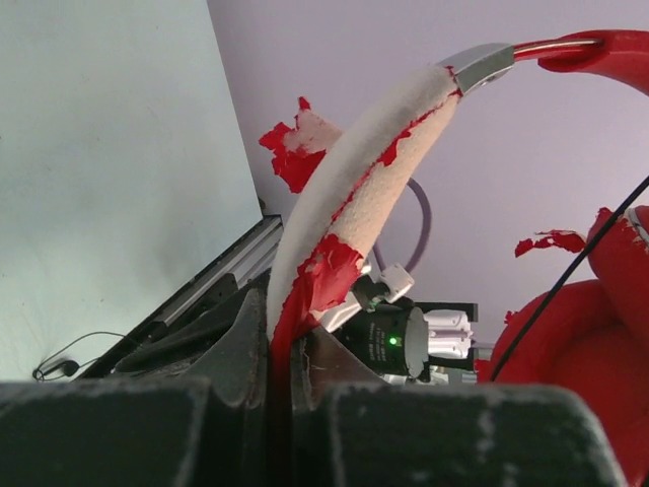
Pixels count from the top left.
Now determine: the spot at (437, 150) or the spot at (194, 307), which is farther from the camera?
the spot at (437, 150)

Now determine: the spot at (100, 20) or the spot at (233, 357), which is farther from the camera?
the spot at (100, 20)

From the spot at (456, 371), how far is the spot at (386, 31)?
~50.8 cm

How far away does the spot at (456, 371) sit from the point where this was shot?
~59.6 cm

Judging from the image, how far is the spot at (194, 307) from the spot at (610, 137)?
~64.0 cm

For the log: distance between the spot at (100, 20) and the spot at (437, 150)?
~52.0 cm

